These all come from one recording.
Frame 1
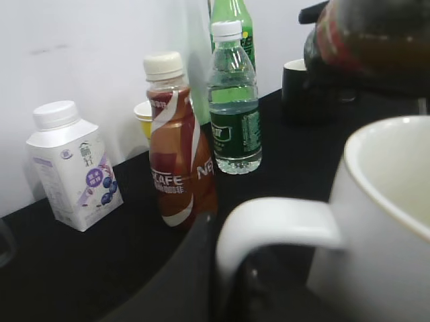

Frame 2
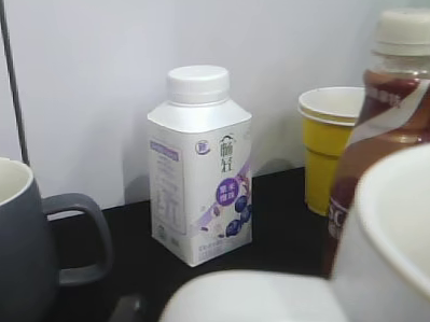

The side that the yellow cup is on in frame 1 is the left.
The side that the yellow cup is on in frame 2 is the right.
